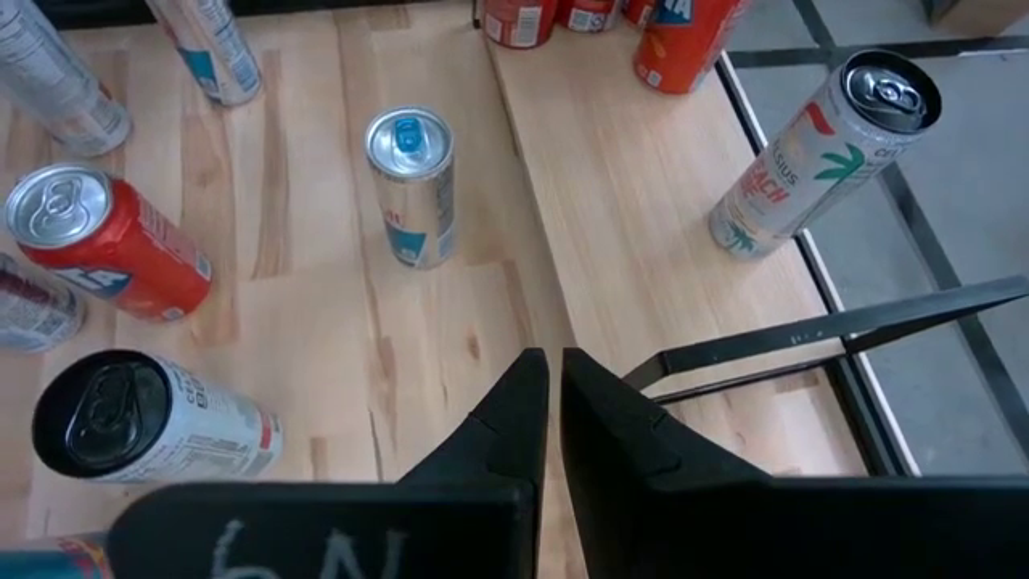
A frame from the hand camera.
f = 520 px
Operator: Give me the width of the black-topped can @ x=873, y=110, please. Roughly is fine. Answer in a sentence.
Robot: The real-world width of the black-topped can @ x=873, y=110 is close to 51 mm.
Operator: Find the true width of the blue-and-silver can @ x=409, y=137. Roughly is fine. Answer in a sentence.
Robot: Width-wise, the blue-and-silver can @ x=409, y=137 comes in at 47 mm.
Operator: Which sits further from the lens, the white can @ x=137, y=423 or the blue-and-silver can @ x=409, y=137? Answer in a sentence.
Robot: Checking the blue-and-silver can @ x=409, y=137 against the white can @ x=137, y=423, the farther from the camera turns out to be the blue-and-silver can.
